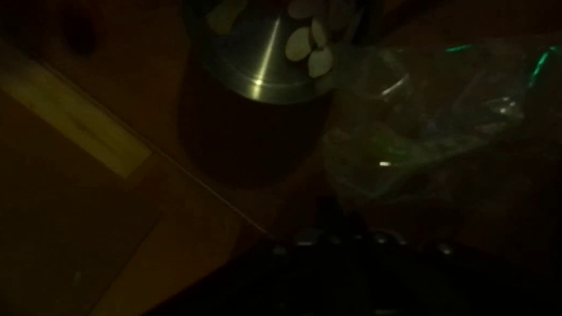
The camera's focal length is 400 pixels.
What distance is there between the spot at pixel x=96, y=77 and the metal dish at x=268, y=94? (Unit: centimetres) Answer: 11.7
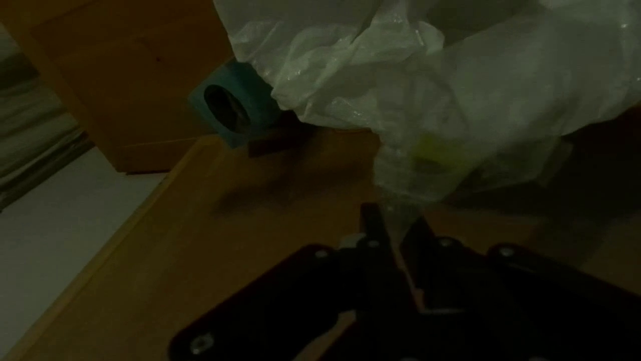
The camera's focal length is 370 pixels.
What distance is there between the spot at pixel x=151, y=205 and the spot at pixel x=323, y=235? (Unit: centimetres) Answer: 35.5
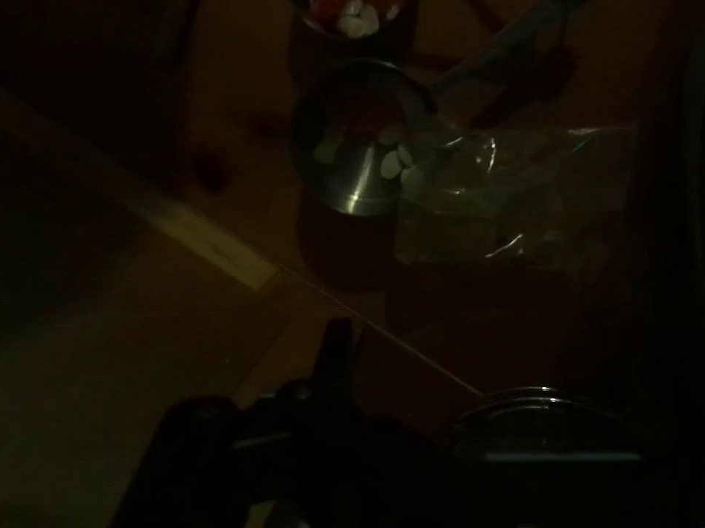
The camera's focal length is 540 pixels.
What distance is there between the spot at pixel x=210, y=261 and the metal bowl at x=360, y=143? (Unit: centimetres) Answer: 12.1
